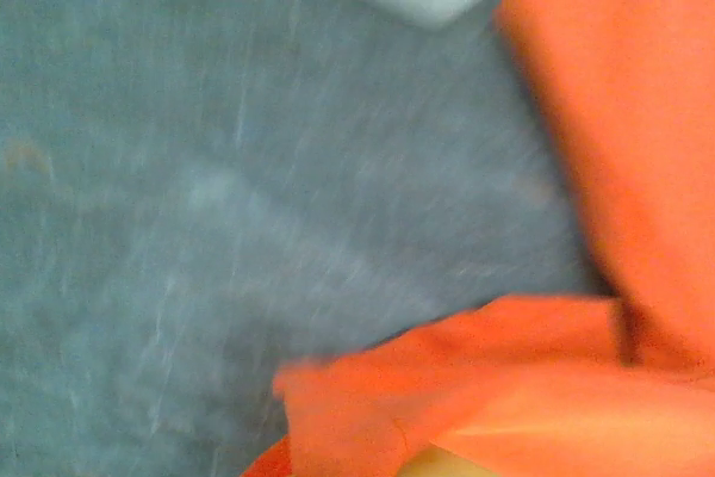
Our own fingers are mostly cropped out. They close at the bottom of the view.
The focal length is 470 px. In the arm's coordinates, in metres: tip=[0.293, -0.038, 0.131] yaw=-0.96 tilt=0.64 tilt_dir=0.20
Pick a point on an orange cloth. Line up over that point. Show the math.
Orange cloth: pixel (611, 406)
Going straight down, the gripper lands at: (303, 400)
Gap right in the image ≈ 0.137 m
Gap up in the image ≈ -0.005 m
Image right, in the arm's axes = (cos(yaw), sin(yaw)) = (cos(-0.96), sin(-0.96)) = (0.574, -0.819)
Image up, in the arm's axes = (-sin(yaw), cos(yaw)) = (0.819, 0.574)
Move = gap right · image right + gap up · image up = 0.137 · (0.574, -0.819) + (-0.005) · (0.819, 0.574) = (0.075, -0.115) m
Target = tip + move = (0.293, -0.038) + (0.075, -0.115) = (0.368, -0.153) m
Distance to move = √(0.075² + (-0.115)²) = 0.137 m
Lined up before moving (within 0.02 m)? 0.137 ≥ 0.02, so no
